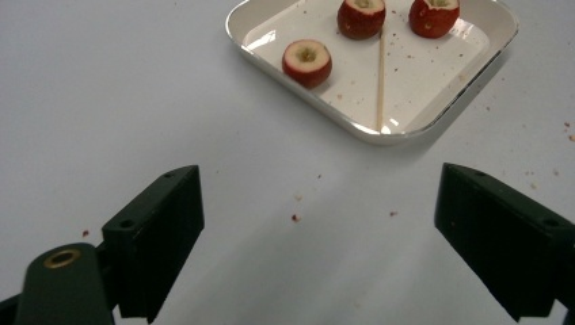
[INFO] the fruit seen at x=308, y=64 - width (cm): 3.0
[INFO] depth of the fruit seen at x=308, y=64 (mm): 168
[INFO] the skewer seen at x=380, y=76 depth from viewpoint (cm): 18.4
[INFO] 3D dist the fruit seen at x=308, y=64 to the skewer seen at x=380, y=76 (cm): 4.9
